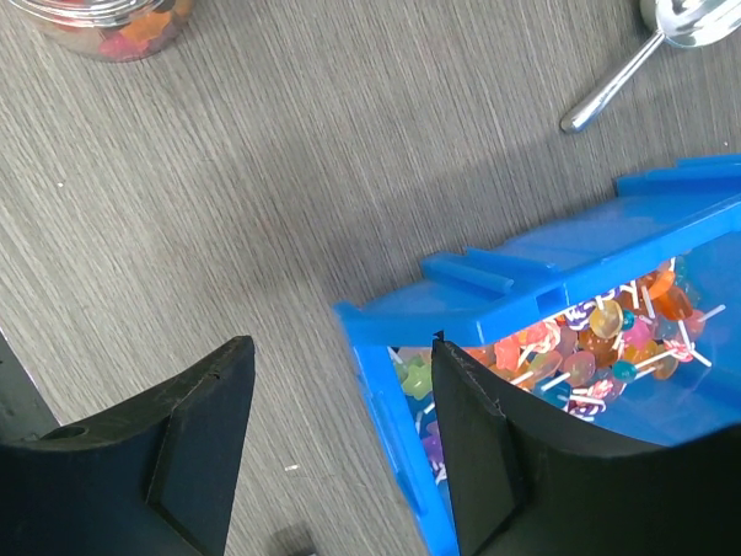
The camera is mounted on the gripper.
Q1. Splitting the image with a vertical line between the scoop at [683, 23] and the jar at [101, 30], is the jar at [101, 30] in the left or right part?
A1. Left

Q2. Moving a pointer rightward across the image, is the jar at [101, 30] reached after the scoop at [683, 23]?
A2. No

